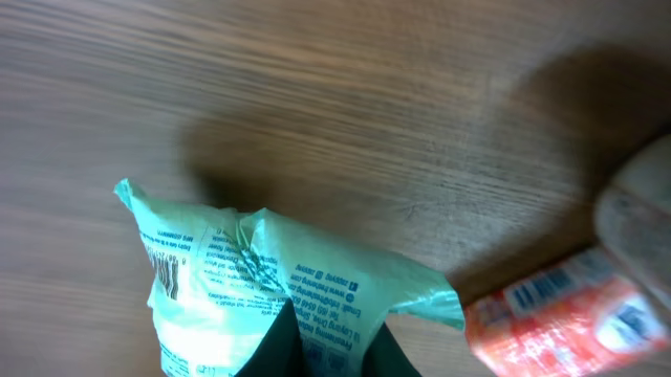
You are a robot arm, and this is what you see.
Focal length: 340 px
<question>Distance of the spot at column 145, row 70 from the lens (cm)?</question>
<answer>12.0</answer>
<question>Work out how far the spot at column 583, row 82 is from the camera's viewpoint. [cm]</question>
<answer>11.9</answer>
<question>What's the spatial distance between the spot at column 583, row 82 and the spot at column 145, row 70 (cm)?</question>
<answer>15.6</answer>
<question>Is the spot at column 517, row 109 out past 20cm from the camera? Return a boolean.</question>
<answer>false</answer>
